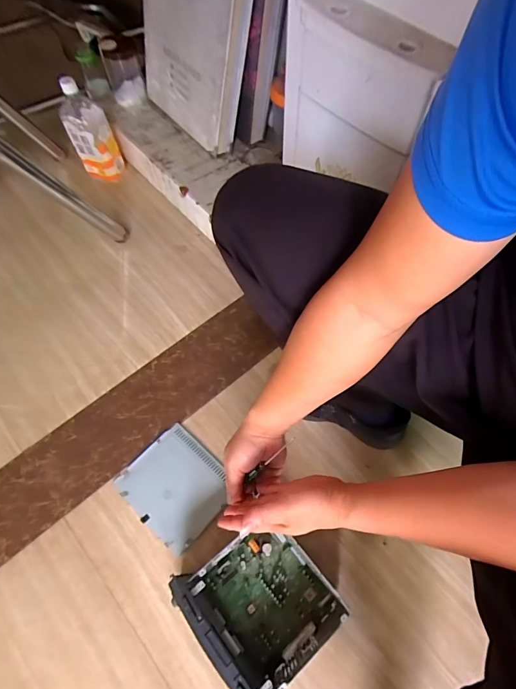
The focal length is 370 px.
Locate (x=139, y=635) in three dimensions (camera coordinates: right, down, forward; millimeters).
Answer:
(-185, 460, 566)

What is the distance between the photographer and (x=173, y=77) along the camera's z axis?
901 mm

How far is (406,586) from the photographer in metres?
0.57

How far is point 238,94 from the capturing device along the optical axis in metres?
0.88

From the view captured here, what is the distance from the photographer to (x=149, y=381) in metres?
0.77

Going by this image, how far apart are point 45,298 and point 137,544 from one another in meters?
0.57

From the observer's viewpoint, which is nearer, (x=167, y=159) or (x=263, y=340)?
(x=263, y=340)

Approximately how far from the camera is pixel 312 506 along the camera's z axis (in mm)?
379

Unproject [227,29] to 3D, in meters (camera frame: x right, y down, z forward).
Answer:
(-0.056, -0.601, 0.766)

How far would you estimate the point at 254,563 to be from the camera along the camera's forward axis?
22.94 inches

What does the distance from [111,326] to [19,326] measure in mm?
200

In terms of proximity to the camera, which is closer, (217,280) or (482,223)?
(482,223)

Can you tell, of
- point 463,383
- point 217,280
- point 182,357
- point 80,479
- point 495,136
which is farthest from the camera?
point 217,280

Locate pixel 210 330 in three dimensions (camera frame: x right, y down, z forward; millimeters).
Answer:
(-99, -26, 809)

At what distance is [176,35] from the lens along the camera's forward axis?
2.742 ft

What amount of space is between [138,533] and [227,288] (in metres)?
0.53

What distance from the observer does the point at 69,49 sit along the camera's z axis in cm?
130.0

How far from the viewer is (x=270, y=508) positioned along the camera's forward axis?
390 millimetres

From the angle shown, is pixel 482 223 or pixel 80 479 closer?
pixel 482 223

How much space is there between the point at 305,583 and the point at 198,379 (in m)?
0.41

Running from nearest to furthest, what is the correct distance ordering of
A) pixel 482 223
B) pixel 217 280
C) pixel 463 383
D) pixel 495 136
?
pixel 495 136, pixel 482 223, pixel 463 383, pixel 217 280

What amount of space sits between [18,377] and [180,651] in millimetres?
587

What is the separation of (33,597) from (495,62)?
830 mm
